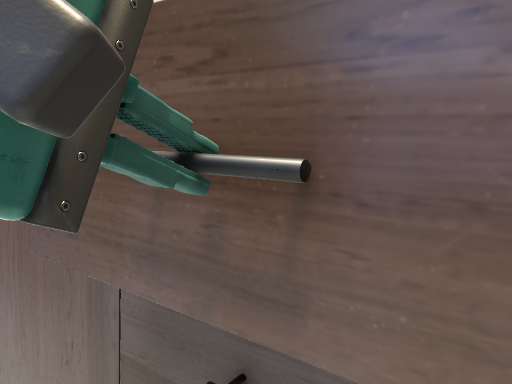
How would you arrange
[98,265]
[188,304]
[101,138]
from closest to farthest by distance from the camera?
[101,138], [188,304], [98,265]

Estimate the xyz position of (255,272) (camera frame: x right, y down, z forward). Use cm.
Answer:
(0.0, 5.5, 25.5)

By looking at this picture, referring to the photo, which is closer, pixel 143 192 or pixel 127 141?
pixel 127 141

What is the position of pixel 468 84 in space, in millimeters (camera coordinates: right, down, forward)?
(100, -51, 176)

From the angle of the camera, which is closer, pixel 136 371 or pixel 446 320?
pixel 446 320

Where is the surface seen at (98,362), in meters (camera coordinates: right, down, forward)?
(-0.254, 0.275, 0.602)

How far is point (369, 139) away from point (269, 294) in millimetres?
119

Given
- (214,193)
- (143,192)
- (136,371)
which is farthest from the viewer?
(136,371)

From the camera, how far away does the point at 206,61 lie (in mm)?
268

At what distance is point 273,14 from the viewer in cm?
23.4

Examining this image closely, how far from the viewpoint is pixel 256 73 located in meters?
0.244

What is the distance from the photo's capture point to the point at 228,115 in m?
0.260

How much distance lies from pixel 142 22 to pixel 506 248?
19.5cm

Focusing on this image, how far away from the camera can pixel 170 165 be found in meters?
0.207

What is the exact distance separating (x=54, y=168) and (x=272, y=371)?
1.136 feet

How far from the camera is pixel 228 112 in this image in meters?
0.259

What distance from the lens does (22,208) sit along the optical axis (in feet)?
0.437

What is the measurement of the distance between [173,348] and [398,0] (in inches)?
18.43

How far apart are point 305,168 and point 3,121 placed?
0.411 feet

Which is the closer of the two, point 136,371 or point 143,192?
point 143,192

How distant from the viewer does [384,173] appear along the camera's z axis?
0.660 ft

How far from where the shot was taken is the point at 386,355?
207mm

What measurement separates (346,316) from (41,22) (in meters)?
0.205
